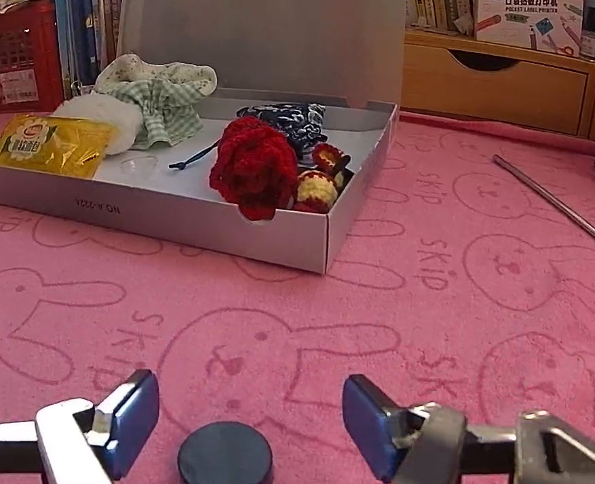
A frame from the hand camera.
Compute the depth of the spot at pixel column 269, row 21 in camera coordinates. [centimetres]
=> 49.4 centimeters.
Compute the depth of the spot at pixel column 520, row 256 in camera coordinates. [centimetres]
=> 28.8 centimeters.
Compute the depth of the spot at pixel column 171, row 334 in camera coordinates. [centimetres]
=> 22.5 centimeters.
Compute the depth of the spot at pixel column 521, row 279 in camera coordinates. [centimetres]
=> 26.9 centimeters.
